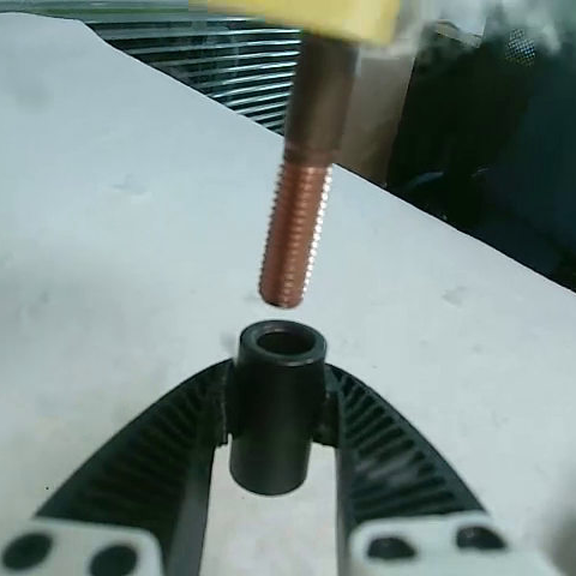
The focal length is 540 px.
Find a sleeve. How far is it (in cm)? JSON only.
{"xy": [279, 414], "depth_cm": 11.9}
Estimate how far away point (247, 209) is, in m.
0.412
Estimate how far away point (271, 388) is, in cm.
11.7
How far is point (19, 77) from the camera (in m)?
0.495
